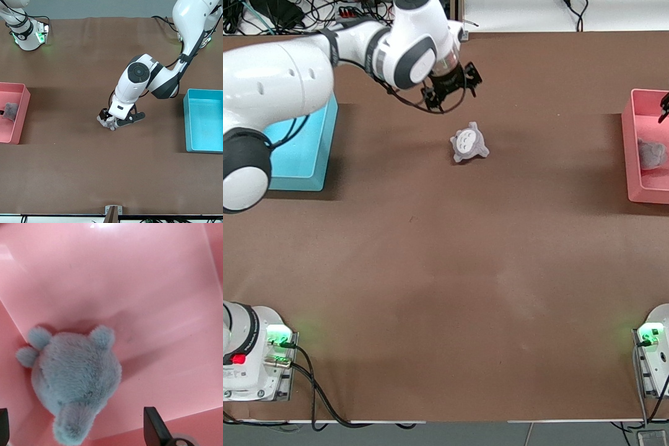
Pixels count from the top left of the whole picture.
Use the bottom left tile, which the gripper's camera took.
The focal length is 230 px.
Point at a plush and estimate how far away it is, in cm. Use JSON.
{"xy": [75, 376], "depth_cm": 20.7}
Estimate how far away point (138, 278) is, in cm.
22.8
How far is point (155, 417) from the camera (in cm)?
13.1
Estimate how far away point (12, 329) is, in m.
0.261
